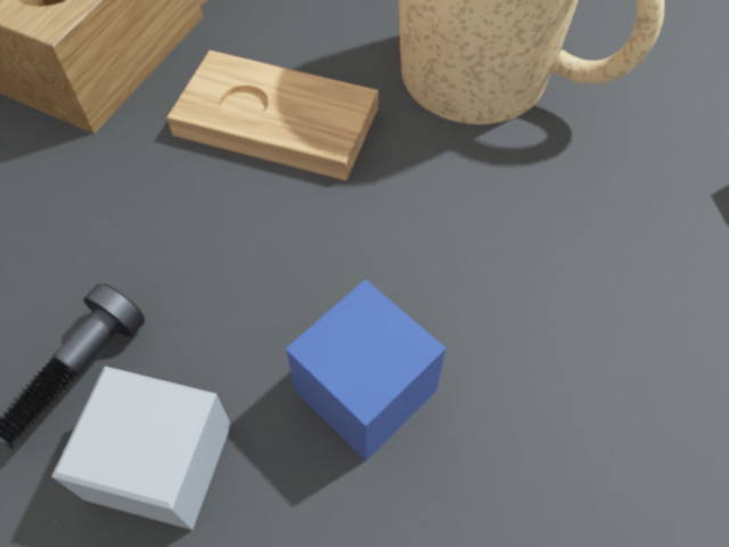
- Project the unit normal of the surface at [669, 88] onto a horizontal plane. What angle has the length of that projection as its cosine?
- around 90°
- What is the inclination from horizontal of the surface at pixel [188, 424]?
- around 0°
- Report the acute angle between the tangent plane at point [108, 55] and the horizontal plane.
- around 90°
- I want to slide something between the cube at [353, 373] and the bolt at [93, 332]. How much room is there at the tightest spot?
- around 0.063 meters
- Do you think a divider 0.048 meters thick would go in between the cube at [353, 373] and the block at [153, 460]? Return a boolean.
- false
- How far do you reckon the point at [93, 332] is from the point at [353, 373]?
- around 0.100 meters
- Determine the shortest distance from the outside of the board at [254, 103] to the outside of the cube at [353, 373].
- around 0.073 meters
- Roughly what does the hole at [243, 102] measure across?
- around 0.023 meters
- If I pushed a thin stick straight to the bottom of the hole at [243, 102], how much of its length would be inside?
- around 0.004 meters
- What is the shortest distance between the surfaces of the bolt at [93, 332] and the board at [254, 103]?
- around 0.088 meters
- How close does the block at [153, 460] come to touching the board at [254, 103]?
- around 0.119 meters
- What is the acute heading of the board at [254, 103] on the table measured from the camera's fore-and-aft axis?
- around 71°
